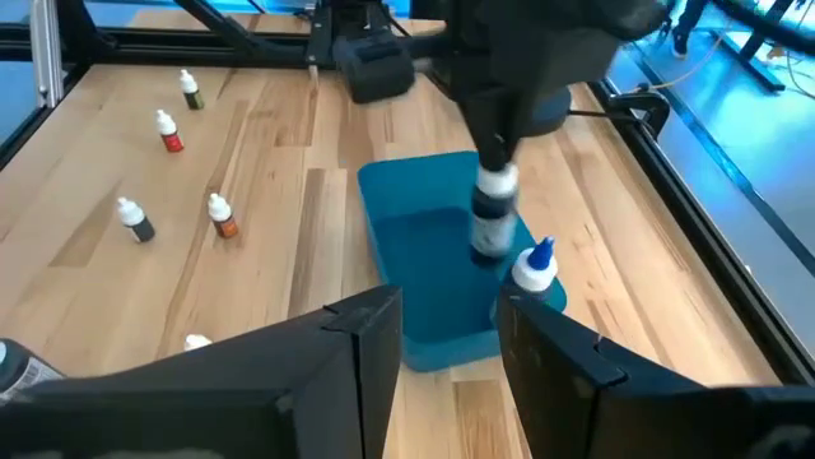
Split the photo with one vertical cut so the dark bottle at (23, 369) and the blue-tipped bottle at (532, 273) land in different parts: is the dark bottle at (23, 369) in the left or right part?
Left.
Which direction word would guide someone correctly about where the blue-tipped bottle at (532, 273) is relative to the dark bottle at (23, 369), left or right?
Right.
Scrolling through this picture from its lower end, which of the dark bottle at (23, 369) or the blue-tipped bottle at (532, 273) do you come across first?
The dark bottle.
